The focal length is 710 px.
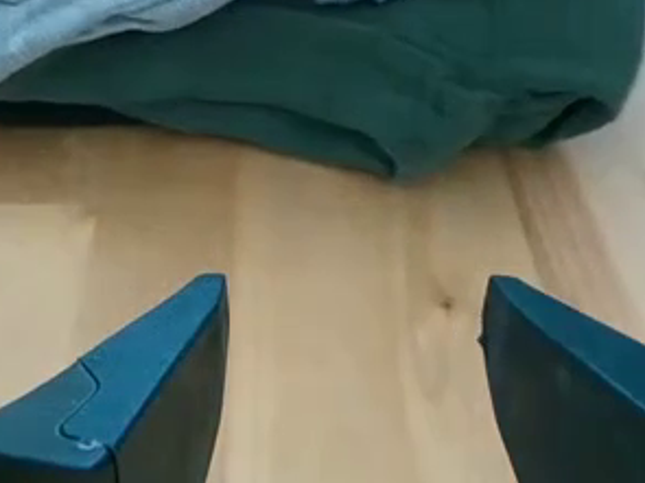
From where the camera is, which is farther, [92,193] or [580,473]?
[92,193]

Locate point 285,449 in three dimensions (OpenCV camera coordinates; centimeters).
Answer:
(-1.0, 5.5, 19.1)

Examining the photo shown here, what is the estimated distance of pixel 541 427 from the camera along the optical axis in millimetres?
89

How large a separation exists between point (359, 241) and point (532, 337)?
14.6cm

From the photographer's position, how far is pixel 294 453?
0.19 meters

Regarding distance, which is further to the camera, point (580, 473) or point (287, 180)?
point (287, 180)

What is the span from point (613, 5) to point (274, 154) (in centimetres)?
12.2

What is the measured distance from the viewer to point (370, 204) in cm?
24.4

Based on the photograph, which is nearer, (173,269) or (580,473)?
(580,473)

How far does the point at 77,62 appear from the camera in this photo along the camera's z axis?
229 mm

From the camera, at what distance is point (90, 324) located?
0.694 feet

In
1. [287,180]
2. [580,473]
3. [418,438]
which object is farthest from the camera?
[287,180]

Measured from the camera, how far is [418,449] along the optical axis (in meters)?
0.19

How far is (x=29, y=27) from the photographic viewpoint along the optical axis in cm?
21.3

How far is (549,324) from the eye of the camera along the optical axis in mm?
89

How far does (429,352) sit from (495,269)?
0.124ft

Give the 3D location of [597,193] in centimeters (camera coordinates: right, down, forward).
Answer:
(9.4, -1.7, 25.0)

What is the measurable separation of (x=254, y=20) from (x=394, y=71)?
0.160 feet

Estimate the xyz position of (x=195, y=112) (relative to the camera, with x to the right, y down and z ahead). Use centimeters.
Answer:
(-4.5, -4.5, 24.4)

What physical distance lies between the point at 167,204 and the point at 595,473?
0.19 m

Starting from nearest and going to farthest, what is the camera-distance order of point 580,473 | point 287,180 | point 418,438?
1. point 580,473
2. point 418,438
3. point 287,180

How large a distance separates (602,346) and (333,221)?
16.0 cm

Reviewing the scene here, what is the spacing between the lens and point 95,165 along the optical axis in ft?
0.82
